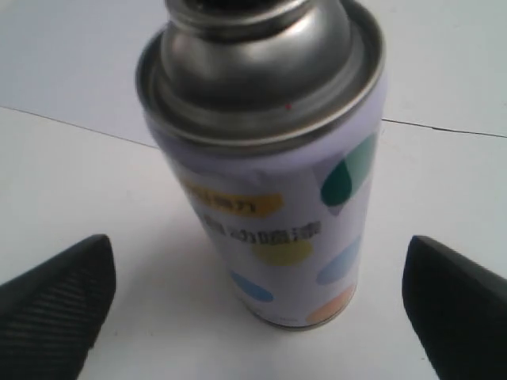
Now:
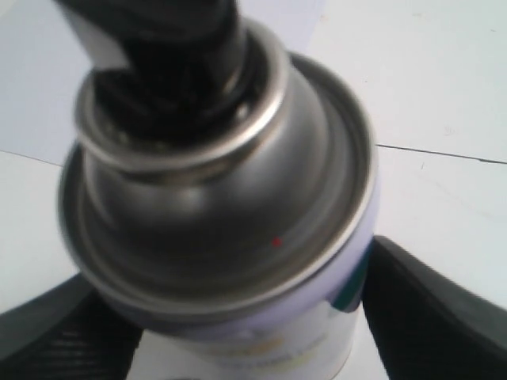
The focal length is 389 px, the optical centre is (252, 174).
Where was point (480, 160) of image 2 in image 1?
[432, 128]
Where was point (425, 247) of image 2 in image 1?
[378, 194]
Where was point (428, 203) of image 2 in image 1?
[384, 160]
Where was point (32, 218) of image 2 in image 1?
[35, 163]
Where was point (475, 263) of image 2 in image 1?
[419, 207]
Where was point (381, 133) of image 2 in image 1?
hidden
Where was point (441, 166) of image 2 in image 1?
[399, 132]
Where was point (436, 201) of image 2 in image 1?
[391, 159]
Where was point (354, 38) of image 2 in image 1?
hidden
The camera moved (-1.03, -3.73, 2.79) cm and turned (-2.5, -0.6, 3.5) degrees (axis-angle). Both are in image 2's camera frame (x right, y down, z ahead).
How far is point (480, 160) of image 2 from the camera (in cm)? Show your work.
Match in image 1: (432, 128)
Lens distortion: small
Corrected for the turn = (432, 128) rotated by (2.5, 0.6, -3.5) degrees = (435, 99)
Parallax in y = 99 - 160 = -61 px
Pixels from centre = 99 - 174 = -75 px
Depth = (focal length * move down - pixels from centre * move ahead) / parallax = (389 * (-3.73) - (-75) * 2.79) / (-61) = (-1450.97 - (-209.25)) / (-61) = -1241.72 / (-61) = 20.4 cm
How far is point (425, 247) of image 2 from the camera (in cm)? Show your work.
Match in image 1: (378, 194)
Lens distortion: small
Corrected for the turn = (378, 194) rotated by (2.5, 0.6, -3.5) degrees = (383, 169)
Parallax in y = 169 - 247 = -78 px
Pixels from centre = 169 - 174 = -5 px
Depth = (focal length * move down - pixels from centre * move ahead) / parallax = (389 * (-3.73) - (-5) * 2.79) / (-78) = (-1450.97 - (-13.95)) / (-78) = -1437.02 / (-78) = 18.4 cm
